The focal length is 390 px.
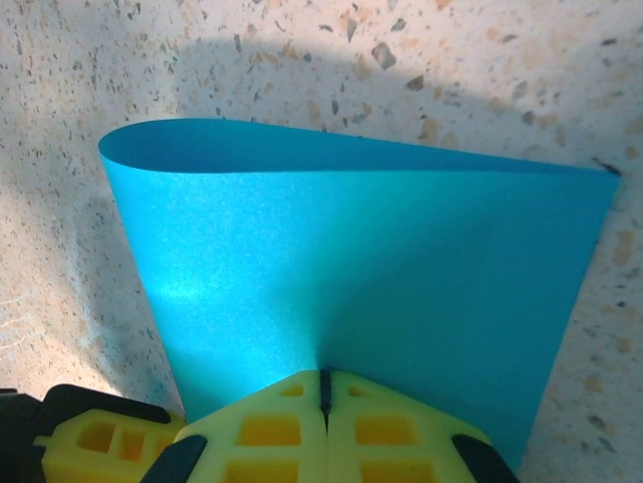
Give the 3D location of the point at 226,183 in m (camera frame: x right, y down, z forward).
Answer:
(-0.022, -0.014, 0.091)

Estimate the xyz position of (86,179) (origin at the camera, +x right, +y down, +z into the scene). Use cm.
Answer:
(-8.6, -2.4, 14.2)

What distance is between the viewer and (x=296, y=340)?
0.095 meters

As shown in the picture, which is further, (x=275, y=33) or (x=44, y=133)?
(x=44, y=133)

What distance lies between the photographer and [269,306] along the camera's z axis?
97mm

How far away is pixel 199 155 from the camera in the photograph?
0.311ft

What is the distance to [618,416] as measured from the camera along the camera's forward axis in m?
0.059

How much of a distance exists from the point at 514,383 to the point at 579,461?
15 millimetres

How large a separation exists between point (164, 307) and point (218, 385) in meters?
0.030

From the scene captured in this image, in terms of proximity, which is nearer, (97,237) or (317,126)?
(317,126)

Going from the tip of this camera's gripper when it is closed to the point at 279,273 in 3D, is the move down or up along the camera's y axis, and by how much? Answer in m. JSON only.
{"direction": "up", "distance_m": 0.028}

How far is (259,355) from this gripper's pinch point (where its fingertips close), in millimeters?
23

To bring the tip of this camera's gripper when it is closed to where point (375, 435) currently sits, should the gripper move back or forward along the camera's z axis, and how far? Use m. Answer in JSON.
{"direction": "back", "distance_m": 0.022}

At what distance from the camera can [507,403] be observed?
70 millimetres

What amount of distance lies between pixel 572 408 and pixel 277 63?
0.269ft

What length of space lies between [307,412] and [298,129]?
54mm

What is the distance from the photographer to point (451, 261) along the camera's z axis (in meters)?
0.068

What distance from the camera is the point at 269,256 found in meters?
0.091

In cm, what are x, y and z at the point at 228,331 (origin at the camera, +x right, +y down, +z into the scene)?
(-2.6, 2.4, 11.0)

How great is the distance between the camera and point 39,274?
0.650 ft

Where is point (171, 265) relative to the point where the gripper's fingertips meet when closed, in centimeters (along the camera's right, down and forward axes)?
(-4.5, -2.9, 2.0)

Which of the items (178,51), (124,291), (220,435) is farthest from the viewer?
(124,291)

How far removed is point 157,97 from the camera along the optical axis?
0.105m

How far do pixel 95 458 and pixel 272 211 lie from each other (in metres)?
0.095

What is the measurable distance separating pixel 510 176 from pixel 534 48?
0.058 ft

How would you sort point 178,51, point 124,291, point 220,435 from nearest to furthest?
point 220,435 < point 178,51 < point 124,291

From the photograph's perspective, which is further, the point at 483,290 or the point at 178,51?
the point at 178,51
